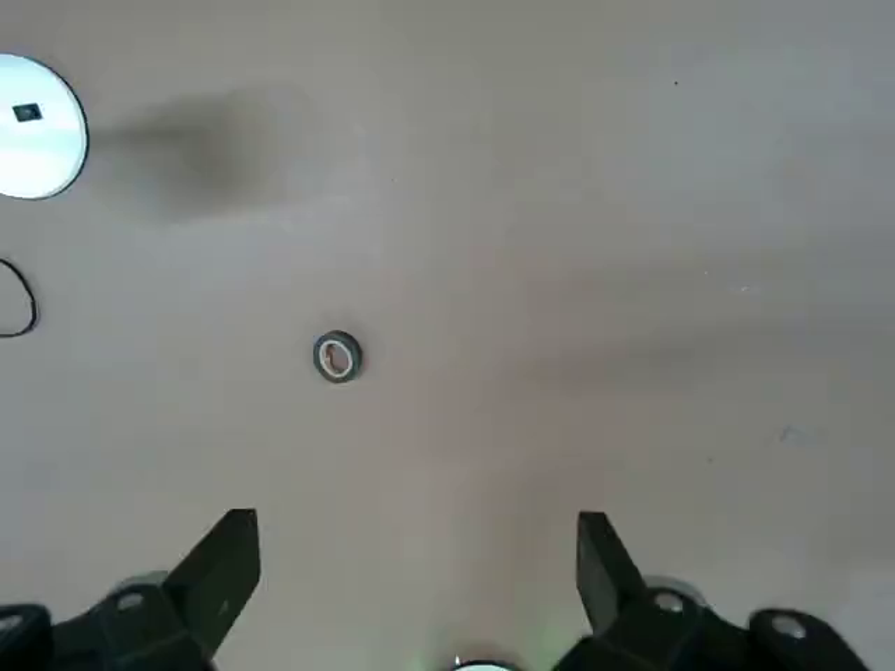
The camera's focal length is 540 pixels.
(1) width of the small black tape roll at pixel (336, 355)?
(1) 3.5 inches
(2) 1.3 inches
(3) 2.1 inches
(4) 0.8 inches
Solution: (3) 2.1 inches
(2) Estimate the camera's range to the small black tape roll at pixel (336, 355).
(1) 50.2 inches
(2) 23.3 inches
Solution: (2) 23.3 inches
